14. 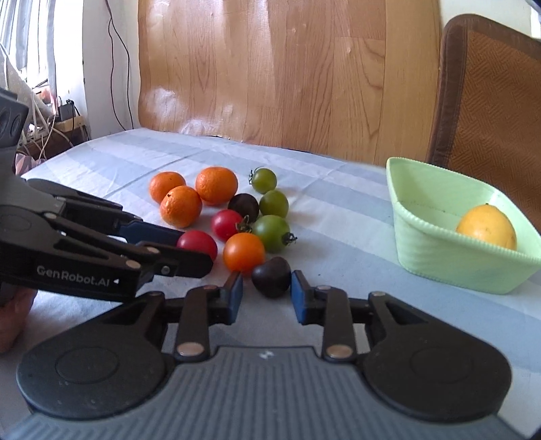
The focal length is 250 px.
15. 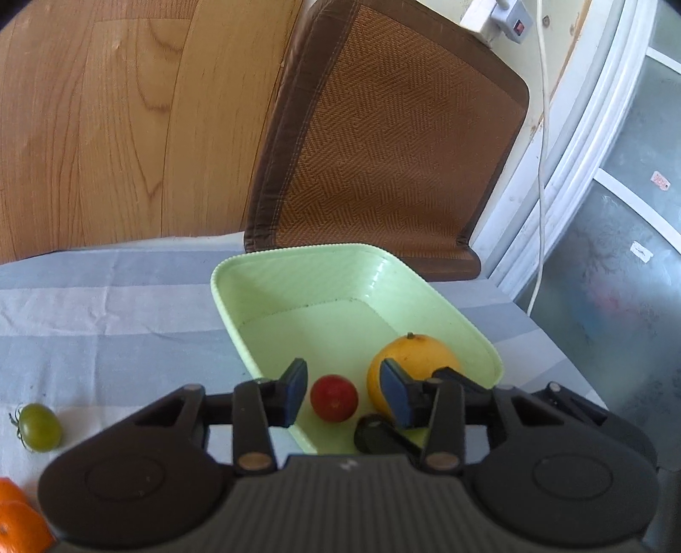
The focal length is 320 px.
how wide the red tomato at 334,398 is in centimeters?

2.8 centimetres

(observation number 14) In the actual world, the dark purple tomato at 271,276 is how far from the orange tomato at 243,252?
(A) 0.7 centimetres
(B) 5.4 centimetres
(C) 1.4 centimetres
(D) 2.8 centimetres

(D)

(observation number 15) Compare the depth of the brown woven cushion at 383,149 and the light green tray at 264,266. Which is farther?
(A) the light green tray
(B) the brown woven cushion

(B)

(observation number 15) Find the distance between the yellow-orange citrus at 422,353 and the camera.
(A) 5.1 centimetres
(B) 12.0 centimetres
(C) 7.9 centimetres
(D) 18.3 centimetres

(D)

